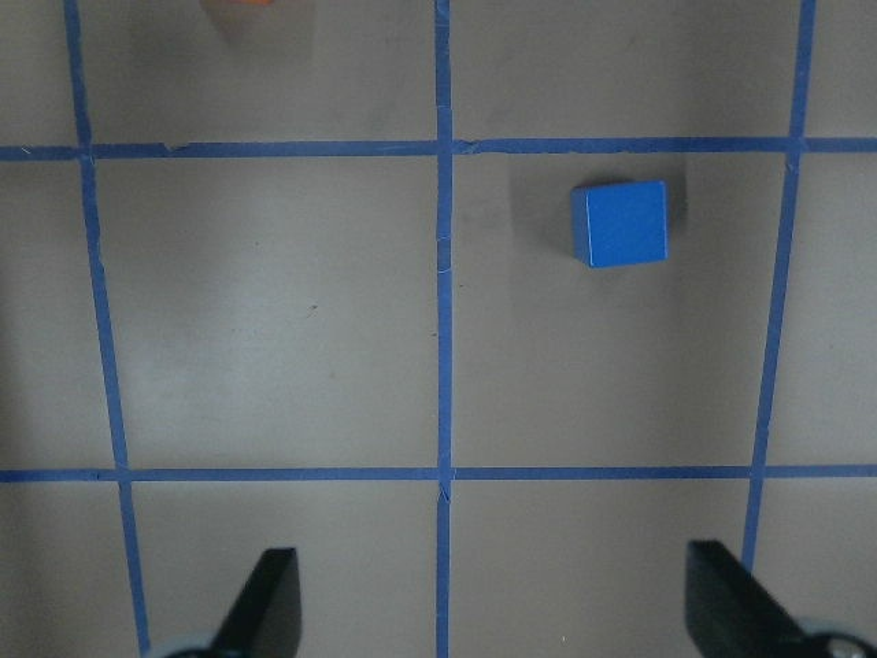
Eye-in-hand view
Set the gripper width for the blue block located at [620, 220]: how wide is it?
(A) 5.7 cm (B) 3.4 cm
(A) 5.7 cm
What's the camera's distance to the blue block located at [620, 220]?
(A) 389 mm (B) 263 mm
(A) 389 mm
